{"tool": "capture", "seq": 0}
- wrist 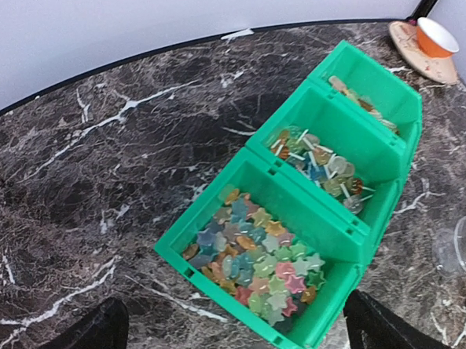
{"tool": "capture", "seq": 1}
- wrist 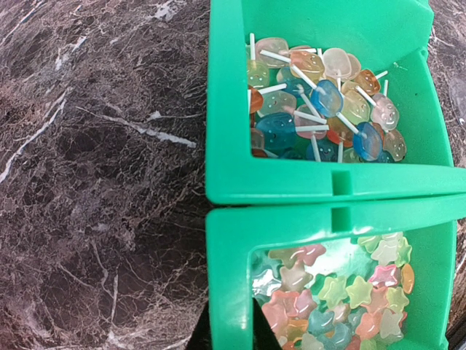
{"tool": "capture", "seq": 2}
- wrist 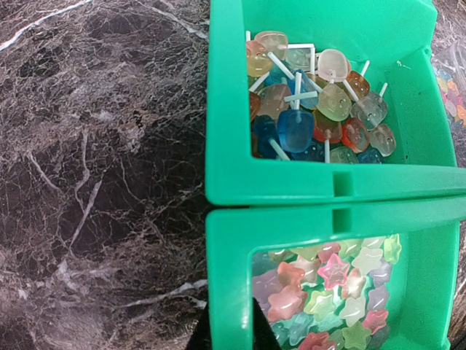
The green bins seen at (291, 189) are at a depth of 57 mm.
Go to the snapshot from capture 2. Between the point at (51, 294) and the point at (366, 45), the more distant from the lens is the point at (366, 45).
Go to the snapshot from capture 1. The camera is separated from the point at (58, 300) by 172 mm.
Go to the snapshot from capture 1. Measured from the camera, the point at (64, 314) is 171 mm away.
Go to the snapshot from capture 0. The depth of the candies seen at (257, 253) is 272 mm.
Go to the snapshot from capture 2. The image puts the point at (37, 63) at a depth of 135 mm.
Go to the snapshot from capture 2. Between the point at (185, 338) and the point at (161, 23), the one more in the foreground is the point at (185, 338).
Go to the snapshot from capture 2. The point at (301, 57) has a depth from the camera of 143 mm.
